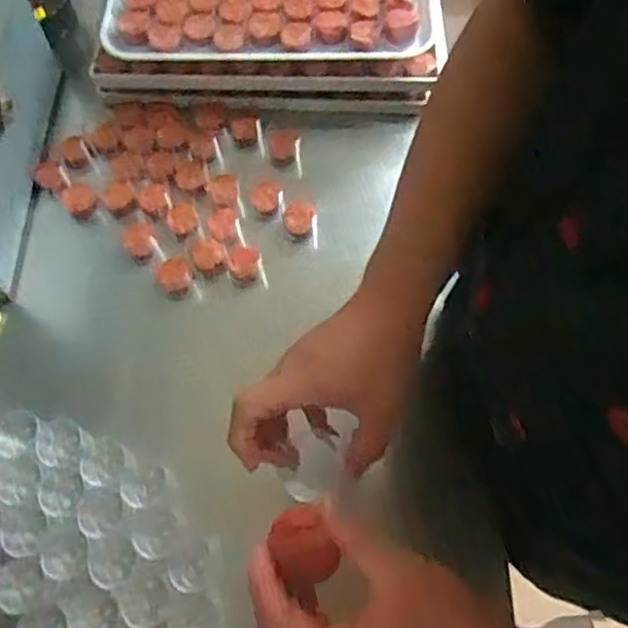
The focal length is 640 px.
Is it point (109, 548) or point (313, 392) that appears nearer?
point (313, 392)

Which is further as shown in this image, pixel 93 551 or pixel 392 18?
pixel 392 18

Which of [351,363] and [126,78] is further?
[126,78]

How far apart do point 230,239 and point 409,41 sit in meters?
0.323

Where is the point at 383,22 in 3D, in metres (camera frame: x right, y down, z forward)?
(0.085, -0.355, 0.727)

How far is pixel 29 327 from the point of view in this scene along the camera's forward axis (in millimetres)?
883

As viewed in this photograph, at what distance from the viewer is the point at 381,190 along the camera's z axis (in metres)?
0.802

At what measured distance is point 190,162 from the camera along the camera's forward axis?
791 mm

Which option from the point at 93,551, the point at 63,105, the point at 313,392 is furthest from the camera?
the point at 63,105

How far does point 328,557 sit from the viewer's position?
392mm

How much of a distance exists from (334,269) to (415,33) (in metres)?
0.305

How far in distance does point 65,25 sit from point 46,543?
2.236 ft

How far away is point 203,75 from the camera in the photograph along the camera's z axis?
2.516ft

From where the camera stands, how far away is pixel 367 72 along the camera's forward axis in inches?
29.88

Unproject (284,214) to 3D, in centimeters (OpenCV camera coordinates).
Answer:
(-3.6, -12.3, 75.7)

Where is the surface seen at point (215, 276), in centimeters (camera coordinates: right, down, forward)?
(-11.7, -4.8, 75.6)

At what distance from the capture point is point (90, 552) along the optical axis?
0.658m

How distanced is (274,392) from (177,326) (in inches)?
15.56

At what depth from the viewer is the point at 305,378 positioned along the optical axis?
1.384 ft

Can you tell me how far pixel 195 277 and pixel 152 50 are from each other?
278 mm

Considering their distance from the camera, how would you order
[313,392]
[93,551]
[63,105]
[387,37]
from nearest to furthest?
[313,392]
[93,551]
[387,37]
[63,105]

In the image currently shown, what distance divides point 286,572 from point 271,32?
60.8 cm

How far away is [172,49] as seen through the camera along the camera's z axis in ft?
2.386
